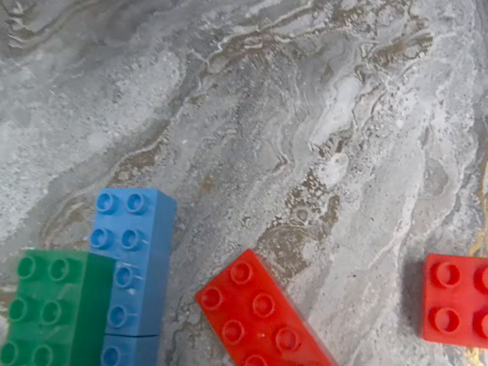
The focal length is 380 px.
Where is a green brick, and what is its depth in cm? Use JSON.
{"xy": [48, 357], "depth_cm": 14.8}
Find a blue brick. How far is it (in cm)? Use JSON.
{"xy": [136, 212], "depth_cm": 17.6}
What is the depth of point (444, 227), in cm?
17.0
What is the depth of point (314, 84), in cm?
19.7
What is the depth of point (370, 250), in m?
0.17
